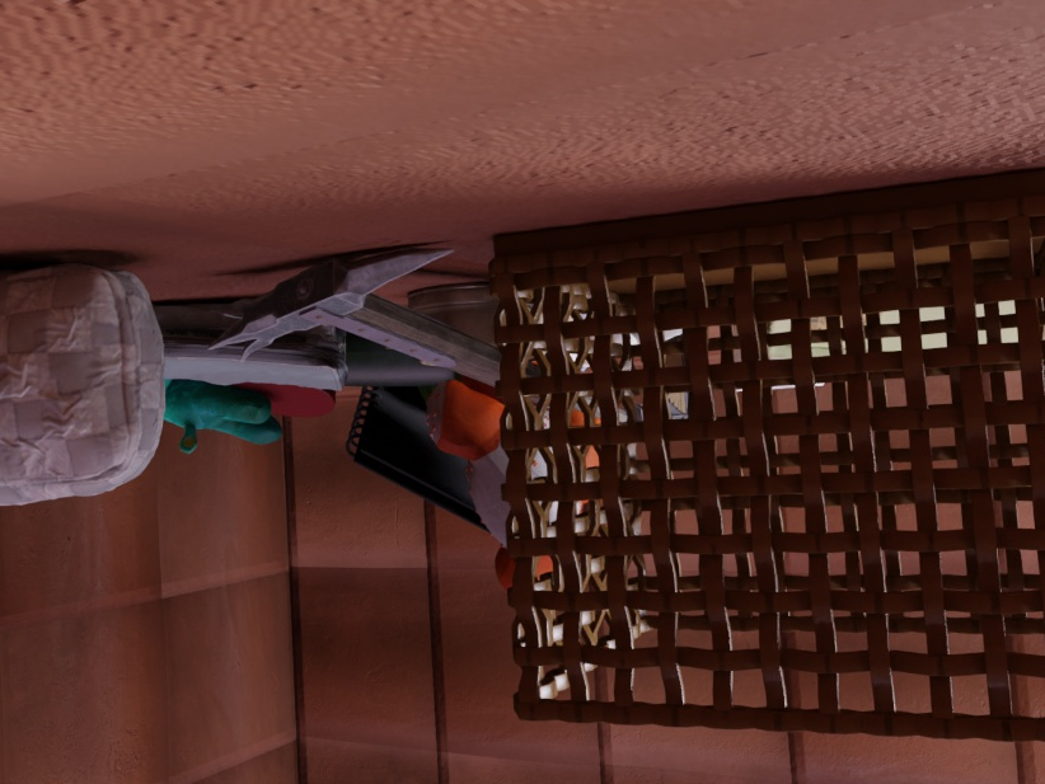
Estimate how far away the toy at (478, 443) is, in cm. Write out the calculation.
Edge pixels: (445, 382), (510, 587)
Real span across the line of sight: about 15.1 cm
Span in the image = sqrt((510 - 445)^2 + (587 - 382)^2) = 215 px
Focal length: about 1170 px
Depth = focal length * real span / span in the image = 1170 * 15.1 / 215 = 82.2 cm
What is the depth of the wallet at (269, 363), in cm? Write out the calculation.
Edge pixels: (163, 339), (345, 348)
Real span across the line of sight: about 11.7 cm
Span in the image = sqrt((345 - 163)^2 + (348 - 339)^2) = 182 px
Depth = focal length * real span / span in the image = 1170 * 11.7 / 182 = 75.2 cm
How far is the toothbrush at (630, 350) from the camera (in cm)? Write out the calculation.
Edge pixels: (581, 354), (682, 348)
Real span across the line of sight: about 7.9 cm
Span in the image = sqrt((682 - 581)^2 + (354 - 348)^2) = 101 px
Depth = focal length * real span / span in the image = 1170 * 7.9 / 101 = 91.5 cm
